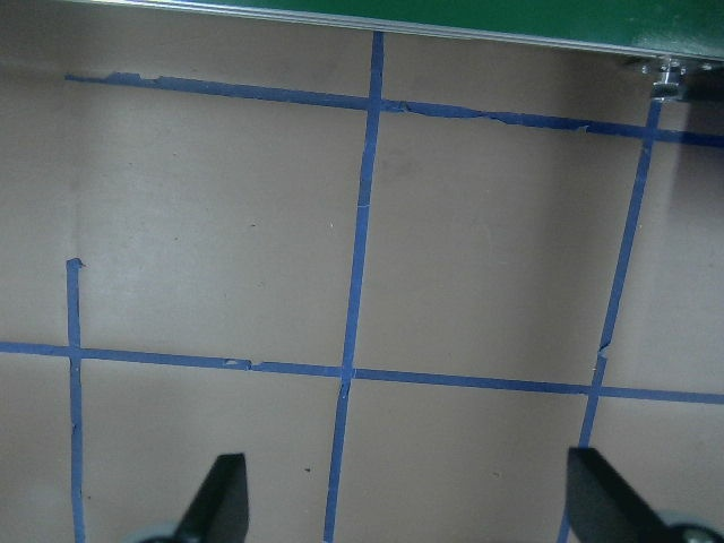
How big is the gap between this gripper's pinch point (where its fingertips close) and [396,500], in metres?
0.401

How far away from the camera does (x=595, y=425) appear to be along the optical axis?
51.3cm

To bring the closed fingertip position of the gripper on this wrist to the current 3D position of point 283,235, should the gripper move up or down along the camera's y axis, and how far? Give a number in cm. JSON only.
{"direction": "up", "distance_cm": 8.9}

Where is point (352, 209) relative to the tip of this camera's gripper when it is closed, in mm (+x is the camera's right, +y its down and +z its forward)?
(-22, -111, 294)

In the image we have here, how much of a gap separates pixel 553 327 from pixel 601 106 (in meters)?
0.197

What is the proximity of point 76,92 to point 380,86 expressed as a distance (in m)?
0.246

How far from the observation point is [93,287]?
1.512 feet

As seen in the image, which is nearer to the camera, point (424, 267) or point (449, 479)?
point (424, 267)

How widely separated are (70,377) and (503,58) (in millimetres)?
471

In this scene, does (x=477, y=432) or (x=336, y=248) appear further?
(x=477, y=432)

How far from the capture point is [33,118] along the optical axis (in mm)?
426

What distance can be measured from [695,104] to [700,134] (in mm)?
26

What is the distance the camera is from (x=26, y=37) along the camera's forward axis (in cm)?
41.2

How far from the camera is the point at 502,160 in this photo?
1.476ft

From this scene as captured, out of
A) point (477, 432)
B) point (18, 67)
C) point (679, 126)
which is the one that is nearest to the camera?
point (18, 67)

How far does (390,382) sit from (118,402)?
25.3 centimetres

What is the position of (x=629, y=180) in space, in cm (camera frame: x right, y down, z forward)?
(23.1, -8.0, 45.9)

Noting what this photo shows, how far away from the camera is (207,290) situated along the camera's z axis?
46.6 centimetres

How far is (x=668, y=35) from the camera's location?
36.4cm

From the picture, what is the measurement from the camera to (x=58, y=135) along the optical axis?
1.412 ft

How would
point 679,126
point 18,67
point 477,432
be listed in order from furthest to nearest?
1. point 477,432
2. point 679,126
3. point 18,67

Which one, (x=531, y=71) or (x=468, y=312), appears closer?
(x=531, y=71)

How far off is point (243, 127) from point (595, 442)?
444mm

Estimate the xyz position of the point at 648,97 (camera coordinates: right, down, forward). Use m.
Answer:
(0.240, -0.147, 0.442)

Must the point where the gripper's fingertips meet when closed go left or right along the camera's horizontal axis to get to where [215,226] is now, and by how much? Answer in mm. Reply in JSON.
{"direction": "left", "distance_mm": 140}

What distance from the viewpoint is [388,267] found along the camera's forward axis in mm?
468

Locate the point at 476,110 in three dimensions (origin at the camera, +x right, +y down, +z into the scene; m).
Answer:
(0.094, -0.135, 0.439)
